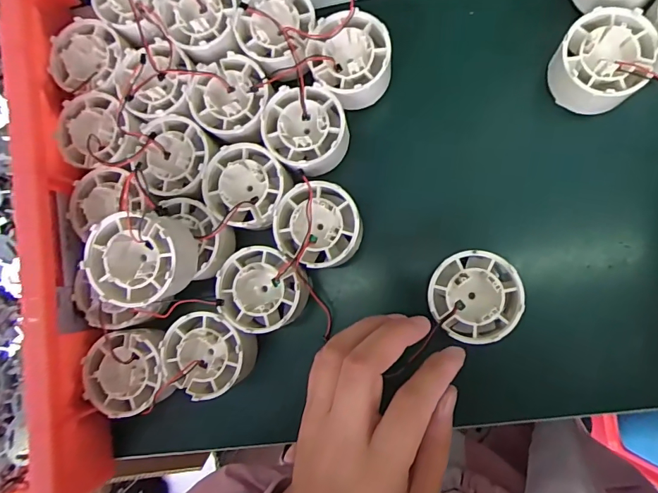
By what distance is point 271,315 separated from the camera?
0.921 feet

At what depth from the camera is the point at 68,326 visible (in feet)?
0.92

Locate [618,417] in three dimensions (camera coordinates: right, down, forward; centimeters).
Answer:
(55.8, 33.1, 84.1)

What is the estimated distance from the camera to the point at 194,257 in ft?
0.88

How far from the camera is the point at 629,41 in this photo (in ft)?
0.83

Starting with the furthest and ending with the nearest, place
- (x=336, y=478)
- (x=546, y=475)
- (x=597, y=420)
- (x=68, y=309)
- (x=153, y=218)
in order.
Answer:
(x=597, y=420)
(x=546, y=475)
(x=68, y=309)
(x=153, y=218)
(x=336, y=478)

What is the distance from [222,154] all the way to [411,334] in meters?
0.16

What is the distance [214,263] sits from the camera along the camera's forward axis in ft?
0.93

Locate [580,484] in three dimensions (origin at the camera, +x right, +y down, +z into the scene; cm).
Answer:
(17.7, 16.9, 31.0)

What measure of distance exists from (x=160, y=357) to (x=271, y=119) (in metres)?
0.16

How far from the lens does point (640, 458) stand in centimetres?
78.6

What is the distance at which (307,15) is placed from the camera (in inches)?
11.29

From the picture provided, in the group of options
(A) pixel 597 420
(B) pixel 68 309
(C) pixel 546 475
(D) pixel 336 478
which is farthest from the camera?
(A) pixel 597 420

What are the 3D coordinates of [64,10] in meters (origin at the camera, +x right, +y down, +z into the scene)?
(-0.198, -0.178, 0.342)

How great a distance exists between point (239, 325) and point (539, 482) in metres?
0.24

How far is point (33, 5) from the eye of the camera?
29.4 cm

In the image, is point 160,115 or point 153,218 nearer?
point 153,218

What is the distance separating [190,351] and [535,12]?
318mm

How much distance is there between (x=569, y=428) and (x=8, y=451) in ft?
1.41

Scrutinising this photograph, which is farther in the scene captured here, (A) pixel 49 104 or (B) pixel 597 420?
(B) pixel 597 420

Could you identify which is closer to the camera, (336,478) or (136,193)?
(336,478)

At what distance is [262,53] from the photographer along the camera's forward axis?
0.30 meters
